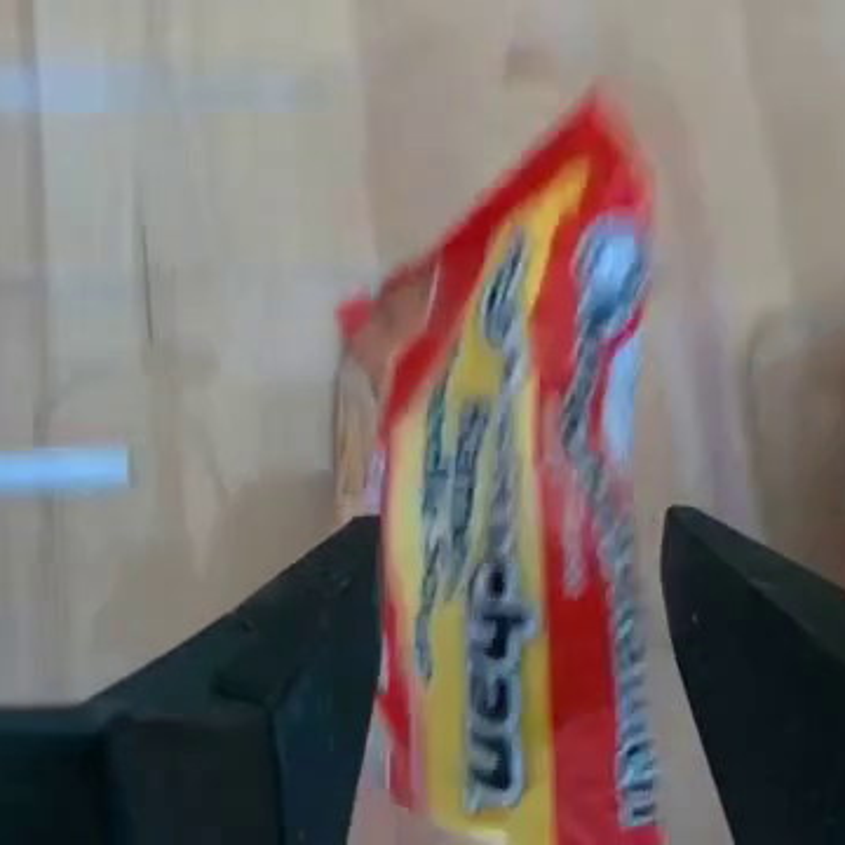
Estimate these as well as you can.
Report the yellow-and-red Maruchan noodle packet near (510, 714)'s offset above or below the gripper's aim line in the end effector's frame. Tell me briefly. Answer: Nudge it 0.028 metres down.
